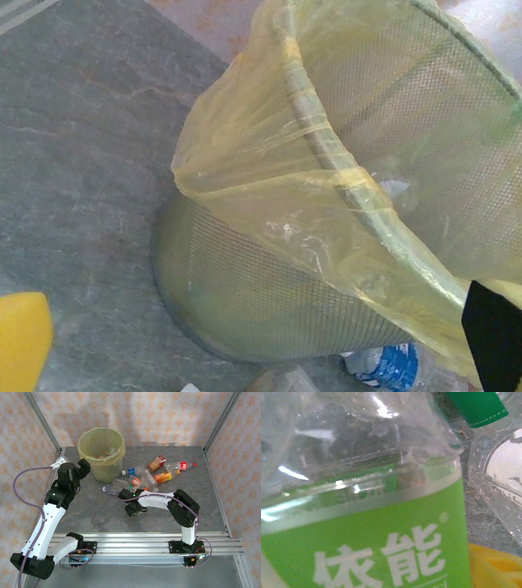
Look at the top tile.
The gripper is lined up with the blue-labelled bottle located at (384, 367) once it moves thirteen centimetres right and thirty-one centimetres down.
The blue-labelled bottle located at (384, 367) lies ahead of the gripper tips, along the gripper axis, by twenty-one centimetres.
